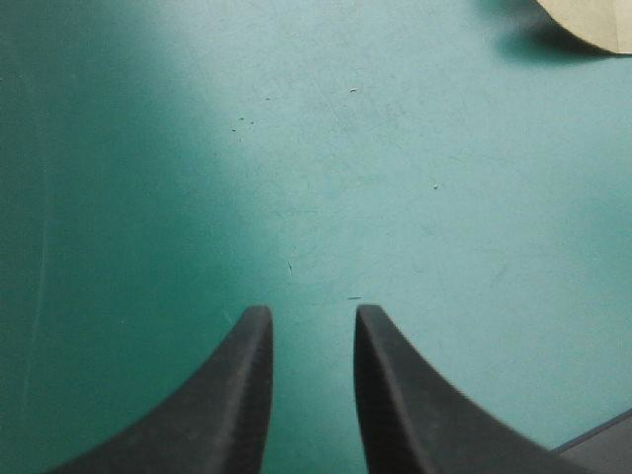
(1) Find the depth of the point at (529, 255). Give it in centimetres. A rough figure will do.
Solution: 33 cm.
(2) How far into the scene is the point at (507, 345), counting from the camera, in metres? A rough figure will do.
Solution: 0.31 m.
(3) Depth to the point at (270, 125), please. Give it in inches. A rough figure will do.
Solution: 16 in.
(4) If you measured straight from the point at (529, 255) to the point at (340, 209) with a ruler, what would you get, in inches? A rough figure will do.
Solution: 5 in.
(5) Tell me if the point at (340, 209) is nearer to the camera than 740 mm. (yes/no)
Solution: Yes.
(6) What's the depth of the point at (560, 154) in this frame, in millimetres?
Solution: 365 mm.
